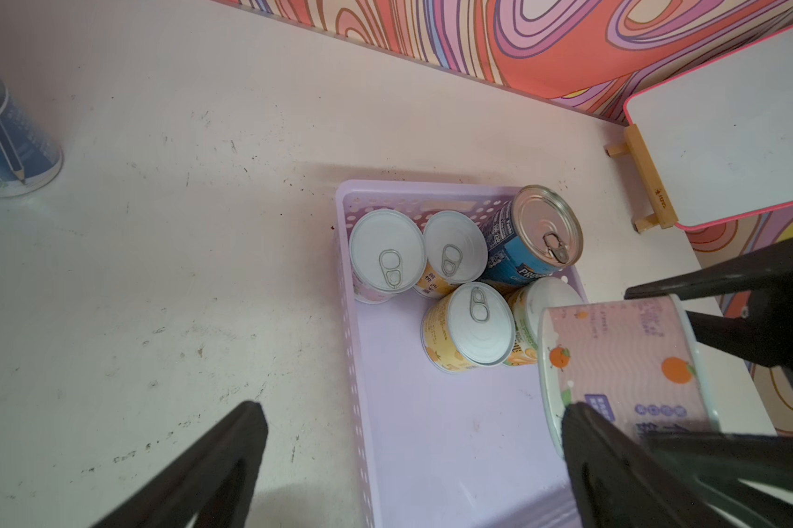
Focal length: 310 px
Q1. Relative to the TCP, is the pink can at pixel column 627, row 355 off to the right?
A1. Yep

Q2. What's the along-axis gap between the gripper tips and the pink can at pixel column 627, row 355? Report lengths in mm.
A2. About 42 millimetres

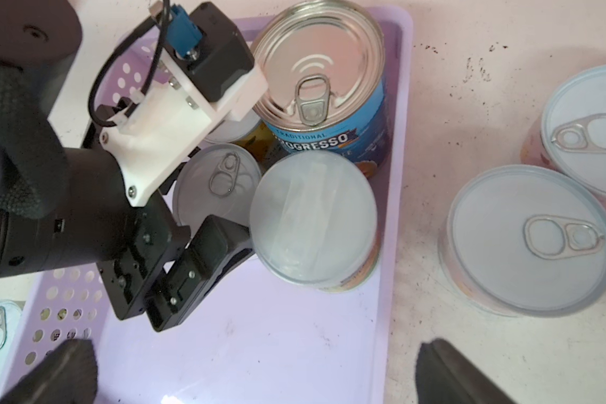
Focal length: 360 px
Q3. Relative to the TCP, is the taller blue-label can at pixel column 326, row 82 off to the right?
A3. Yep

Q4. What's the along-axis gap between the gripper tips and the taller blue-label can at pixel column 326, row 82? Report lengths in mm.
A4. About 146 millimetres

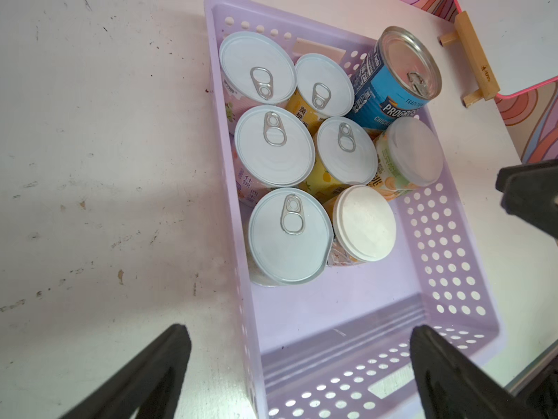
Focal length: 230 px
Q5. Relative to the TCP, is the shallow lavender perforated plastic basket at pixel column 449, row 253 off to the right?
A5. Yep

Q6. What's the along-axis gap between the gripper tips and the shallow lavender perforated plastic basket at pixel column 449, row 253? Report lengths in mm.
A6. About 160 millimetres

